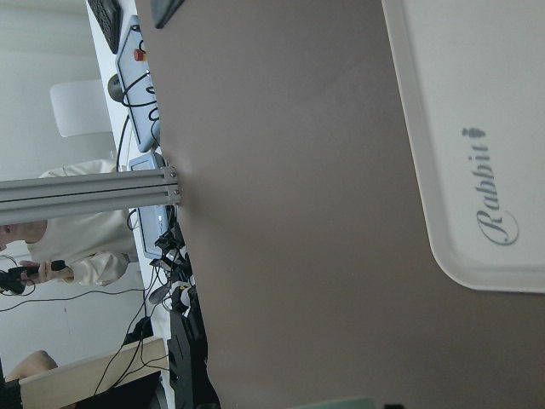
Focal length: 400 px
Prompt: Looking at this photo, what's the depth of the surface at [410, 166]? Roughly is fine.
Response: 0.34 m

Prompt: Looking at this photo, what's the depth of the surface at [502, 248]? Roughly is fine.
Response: 0.28 m

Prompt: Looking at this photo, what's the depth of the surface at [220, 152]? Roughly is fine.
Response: 0.60 m

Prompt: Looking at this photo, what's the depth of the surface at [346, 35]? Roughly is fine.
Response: 0.37 m

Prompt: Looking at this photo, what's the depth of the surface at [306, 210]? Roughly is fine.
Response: 0.46 m

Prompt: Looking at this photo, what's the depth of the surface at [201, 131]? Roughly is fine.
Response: 0.64 m

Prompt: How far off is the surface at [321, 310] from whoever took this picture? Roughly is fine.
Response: 0.46 m

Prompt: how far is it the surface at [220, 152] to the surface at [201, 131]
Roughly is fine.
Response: 0.07 m

